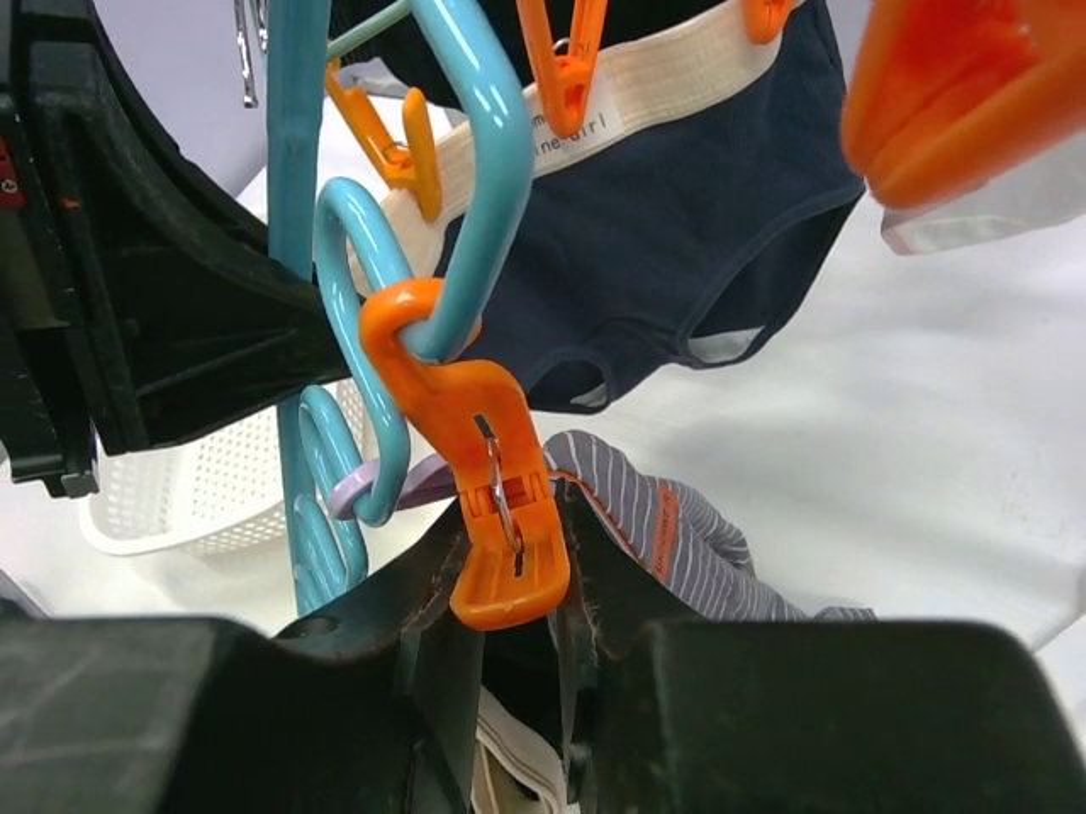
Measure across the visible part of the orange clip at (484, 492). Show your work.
Real size ≈ 4.7 cm
Edges: (412, 280), (528, 620)
Size in pixels = √((528 − 412)² + (620 − 280)²) = 359 px
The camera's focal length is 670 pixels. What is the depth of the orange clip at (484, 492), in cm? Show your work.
Distance from the camera = focal length × real size ÷ size in pixels = 670 × 4.7 ÷ 359 = 8.8 cm
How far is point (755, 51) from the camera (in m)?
0.259
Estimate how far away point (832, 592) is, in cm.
42.7
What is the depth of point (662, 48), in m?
0.260
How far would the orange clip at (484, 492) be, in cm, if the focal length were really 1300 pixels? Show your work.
Distance from the camera = focal length × real size ÷ size in pixels = 1300 × 4.7 ÷ 359 = 17.0 cm
